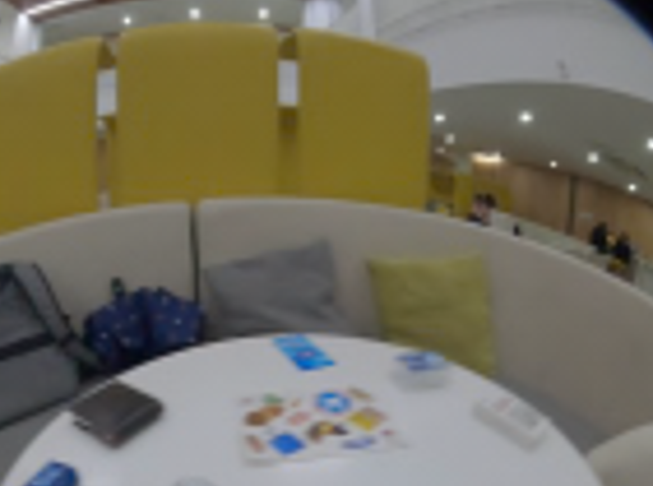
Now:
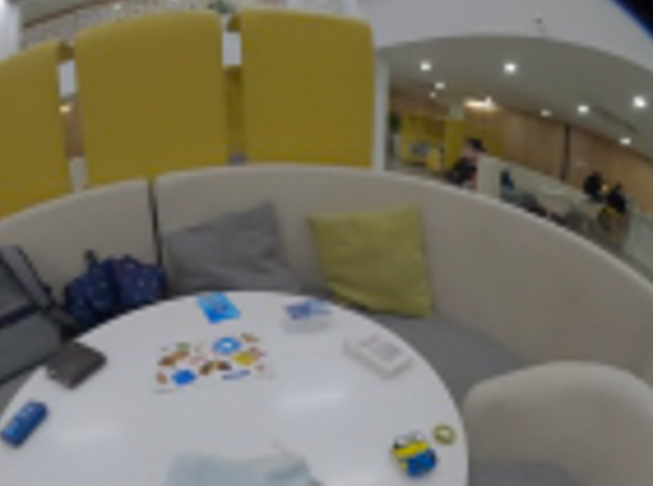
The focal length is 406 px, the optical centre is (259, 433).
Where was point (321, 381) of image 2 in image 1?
[465, 454]
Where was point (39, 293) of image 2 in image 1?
[56, 321]
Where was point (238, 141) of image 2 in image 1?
[289, 171]
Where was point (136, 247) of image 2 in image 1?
[171, 279]
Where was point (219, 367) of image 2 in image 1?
[333, 431]
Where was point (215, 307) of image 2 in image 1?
[300, 352]
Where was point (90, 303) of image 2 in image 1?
[116, 338]
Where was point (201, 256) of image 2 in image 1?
[250, 296]
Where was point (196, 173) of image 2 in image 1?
[245, 201]
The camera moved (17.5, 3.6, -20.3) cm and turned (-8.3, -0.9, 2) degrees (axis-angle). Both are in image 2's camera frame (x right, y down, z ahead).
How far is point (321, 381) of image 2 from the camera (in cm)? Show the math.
In image 1: (465, 454)
Lens distortion: too large to triangulate
Estimated depth ~ 69.0 cm
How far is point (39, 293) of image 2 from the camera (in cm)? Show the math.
In image 1: (56, 321)
Lens distortion: too large to triangulate
Estimated depth ~ 114.9 cm
